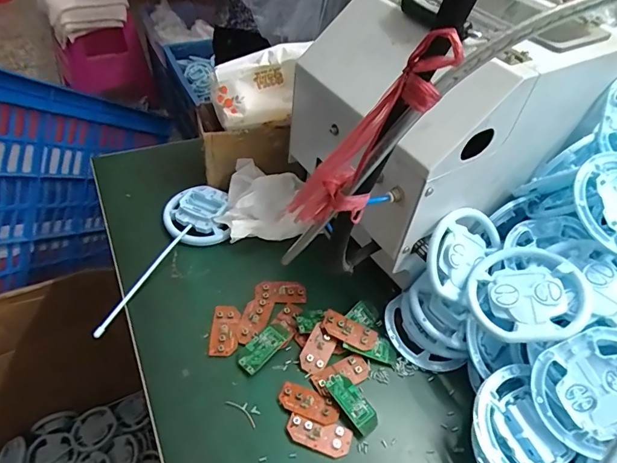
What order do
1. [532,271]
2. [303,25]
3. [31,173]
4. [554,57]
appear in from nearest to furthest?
[554,57], [532,271], [303,25], [31,173]

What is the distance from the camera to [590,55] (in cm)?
39.2

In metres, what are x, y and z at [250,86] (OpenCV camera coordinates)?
(-0.072, -0.180, 0.528)

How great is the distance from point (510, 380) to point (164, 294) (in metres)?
0.375

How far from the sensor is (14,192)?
731mm

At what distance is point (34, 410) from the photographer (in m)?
0.925

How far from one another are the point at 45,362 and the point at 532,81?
95.3cm

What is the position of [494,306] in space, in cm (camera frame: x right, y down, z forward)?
(18.0, 7.3, 41.1)

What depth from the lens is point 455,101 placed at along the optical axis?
353mm

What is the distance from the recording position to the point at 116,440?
99.5 cm

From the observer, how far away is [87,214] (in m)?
0.900

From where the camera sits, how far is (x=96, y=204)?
0.925 meters

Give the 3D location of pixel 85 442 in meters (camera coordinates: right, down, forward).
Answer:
(-0.518, 0.489, 0.982)

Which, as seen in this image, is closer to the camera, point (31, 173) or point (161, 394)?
point (161, 394)

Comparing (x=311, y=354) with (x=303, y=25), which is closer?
(x=311, y=354)

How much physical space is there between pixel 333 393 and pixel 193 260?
0.238 m

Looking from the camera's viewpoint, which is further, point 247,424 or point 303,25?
point 303,25

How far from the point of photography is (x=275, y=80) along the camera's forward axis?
0.530 m

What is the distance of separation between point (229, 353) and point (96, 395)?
74.6cm

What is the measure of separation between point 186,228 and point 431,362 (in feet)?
1.112

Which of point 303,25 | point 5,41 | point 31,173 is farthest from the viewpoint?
point 5,41

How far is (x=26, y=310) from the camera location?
2.352 feet

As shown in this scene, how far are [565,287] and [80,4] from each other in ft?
5.849
